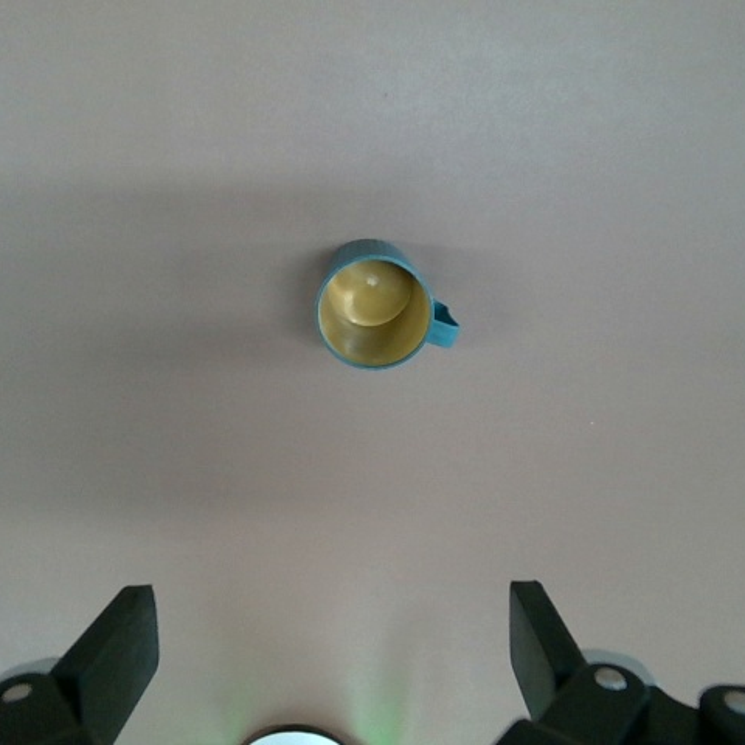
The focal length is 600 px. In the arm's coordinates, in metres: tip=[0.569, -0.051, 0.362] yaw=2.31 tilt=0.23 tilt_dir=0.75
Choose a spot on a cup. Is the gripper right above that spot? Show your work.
Cup: at (377, 311)
Going straight down, the gripper lands at: (353, 298)
Error right in the image ≈ 0.020 m
Error up in the image ≈ -0.012 m
Image right, in the arm's axes = (cos(yaw), sin(yaw)) = (cos(2.31), sin(2.31)) = (-0.674, 0.739)
Image up, in the arm's axes = (-sin(yaw), cos(yaw)) = (-0.739, -0.674)
Move = error right × image right + error up × image up = 0.020 × (-0.674, 0.739) + (-0.012) × (-0.739, -0.674) = (-0.005, 0.023) m
New position = tip + move = (0.569, -0.051) + (-0.005, 0.023) = (0.564, -0.028) m
Distance to move = √((-0.005)² + 0.023²) = 0.024 m
Lined up (within 0.02 m)? 0.024 ≥ 0.02, so no
